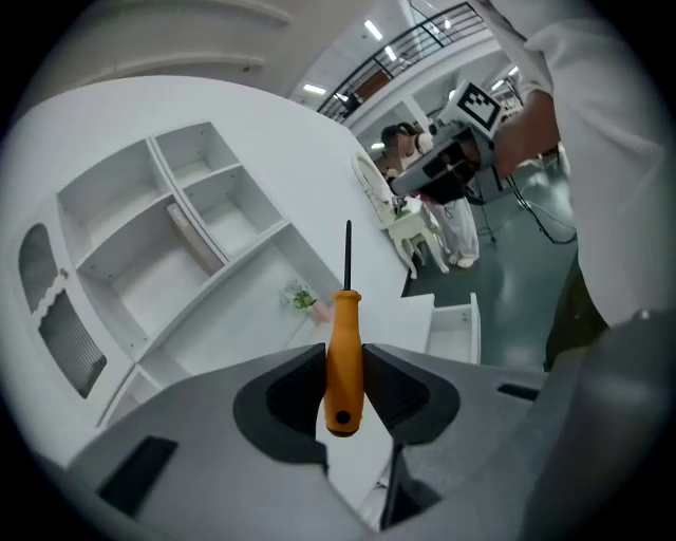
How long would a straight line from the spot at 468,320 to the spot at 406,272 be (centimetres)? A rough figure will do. The distance is about 136 cm.
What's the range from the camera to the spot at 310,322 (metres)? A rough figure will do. Close to 0.82 m.
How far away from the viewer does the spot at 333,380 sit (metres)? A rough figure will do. It's 0.10 m away.
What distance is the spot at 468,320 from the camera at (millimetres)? Roughly 466 mm from the viewpoint.
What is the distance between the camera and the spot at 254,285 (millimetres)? Its depth is about 681 mm.
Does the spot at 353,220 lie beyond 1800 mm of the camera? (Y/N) N
